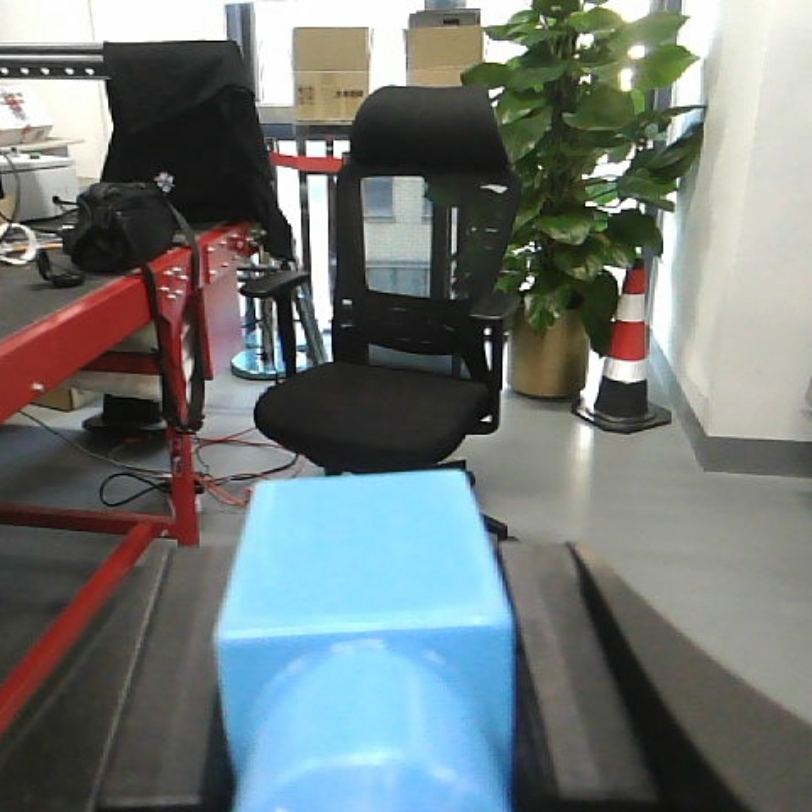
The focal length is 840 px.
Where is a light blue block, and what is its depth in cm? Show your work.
Position in the image: (366, 626)
Edges: (217, 640), (515, 640)
Size in the image = 515 − 217 = 298 px
Physical size ≈ 2.9 cm
Distance from the camera = focal length × physical size ÷ size in the image = 840 × 2.9 ÷ 298 = 8.2 cm
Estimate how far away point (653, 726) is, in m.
0.075
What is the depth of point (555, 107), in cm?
248.2
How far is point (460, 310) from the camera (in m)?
2.012
